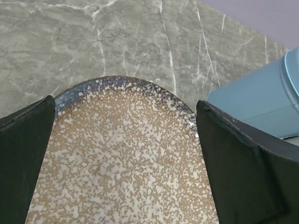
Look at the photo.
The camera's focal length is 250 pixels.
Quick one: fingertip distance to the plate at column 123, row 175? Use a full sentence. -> The Euclidean distance from the gripper fingertips to the plate at column 123, row 175 is 6.5 in.
